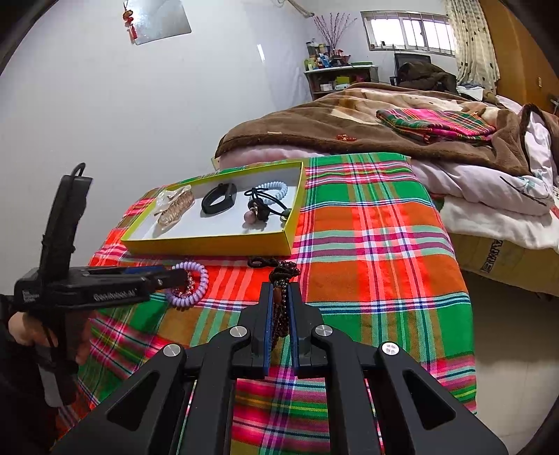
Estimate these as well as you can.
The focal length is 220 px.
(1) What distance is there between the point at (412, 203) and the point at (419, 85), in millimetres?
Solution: 2071 millimetres
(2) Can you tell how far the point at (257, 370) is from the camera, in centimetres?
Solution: 6 centimetres
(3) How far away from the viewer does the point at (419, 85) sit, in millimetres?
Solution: 1299 millimetres
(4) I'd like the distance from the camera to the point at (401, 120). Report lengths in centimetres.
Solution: 50 centimetres
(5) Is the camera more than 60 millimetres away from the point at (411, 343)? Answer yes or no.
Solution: Yes
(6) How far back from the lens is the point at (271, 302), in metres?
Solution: 0.10 metres
